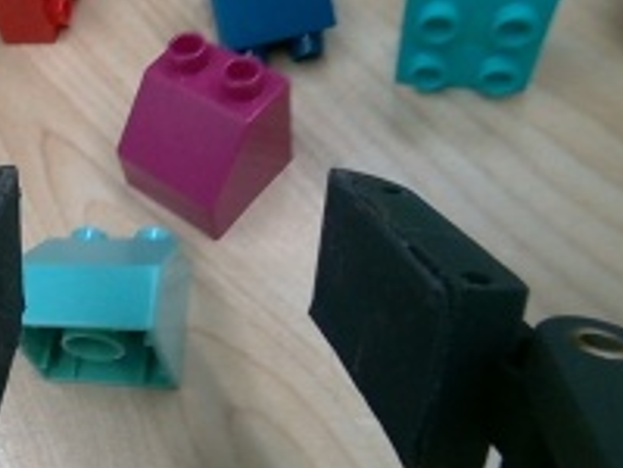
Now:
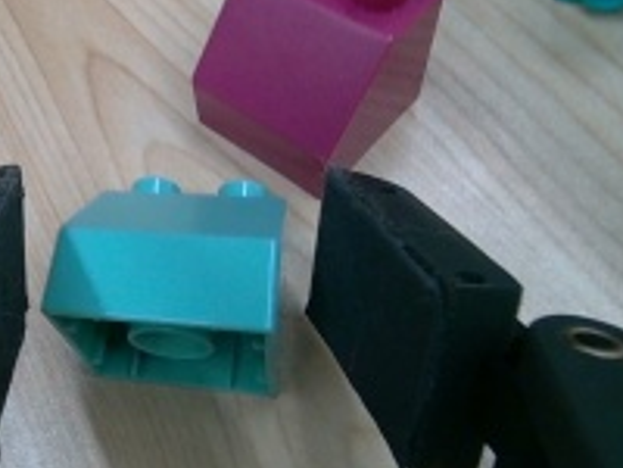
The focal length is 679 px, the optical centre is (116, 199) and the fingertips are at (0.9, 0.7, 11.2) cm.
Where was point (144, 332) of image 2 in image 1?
[78, 339]
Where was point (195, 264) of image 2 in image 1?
[119, 286]
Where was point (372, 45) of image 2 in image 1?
[237, 125]
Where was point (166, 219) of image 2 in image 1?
[96, 256]
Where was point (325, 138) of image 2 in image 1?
[209, 196]
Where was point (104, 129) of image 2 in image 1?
[54, 191]
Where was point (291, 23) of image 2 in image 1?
[183, 110]
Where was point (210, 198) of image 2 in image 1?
[129, 240]
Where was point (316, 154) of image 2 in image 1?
[207, 207]
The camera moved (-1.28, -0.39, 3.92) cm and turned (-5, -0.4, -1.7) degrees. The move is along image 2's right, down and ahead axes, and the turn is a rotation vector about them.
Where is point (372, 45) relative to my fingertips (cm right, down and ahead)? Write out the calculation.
In image 1: (237, 125)
Lens distortion: small
Without the rotation = (237, 125) rotated by (5, 0.4, 1.7) degrees = (247, 68)
Shift in x = 247 - 372 = -125 px
Pixels from centre = 247 - 116 = 131 px
Depth = (focal length · move right - pixels from centre · move ahead) / shift = (679 · (-1.28) - 131 · 3.92) / (-125) = (-869.12 - 513.52) / (-125) = -1382.64 / (-125) = 11.1 cm
Right of the camera = (x - centre x) · depth / focal length = (372 - 116) · 11.1 / 679 = 4.2 cm
Down from the camera = (y - centre y) · depth / focal length = (45 - 199) · 11.1 / 679 = -2.5 cm
Offset = (right, down, depth) - fingertips = (4.2, -2.5, 11.1) - (0.9, 0.7, 11.2) = (3.3, -3.2, -0.1) cm
If I closed now, would that point be between the fingertips? no
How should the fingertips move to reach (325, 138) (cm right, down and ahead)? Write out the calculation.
In image 1: (209, 196)
Lens distortion: small
Without the rotation = (209, 196) rotated by (5, 0.4, 1.7) degrees = (215, 139)
Shift in x = 215 - 325 = -110 px
Pixels from centre = 215 - 116 = 99 px
Depth = (focal length · move right - pixels from centre · move ahead) / shift = (679 · (-1.28) - 99 · 3.92) / (-110) = (-869.12 - 388.08) / (-110) = -1257.2 / (-110) = 11.4 cm
Right of the camera = (x - centre x) · depth / focal length = (325 - 116) · 11.4 / 679 = 3.5 cm
Down from the camera = (y - centre y) · depth / focal length = (138 - 199) · 11.4 / 679 = -1.0 cm
Offset = (right, down, depth) - fingertips = (3.5, -1.0, 11.4) - (0.9, 0.7, 11.2) = (2.6, -1.7, 0.2) cm
If I closed now, would that point be between the fingertips? maybe
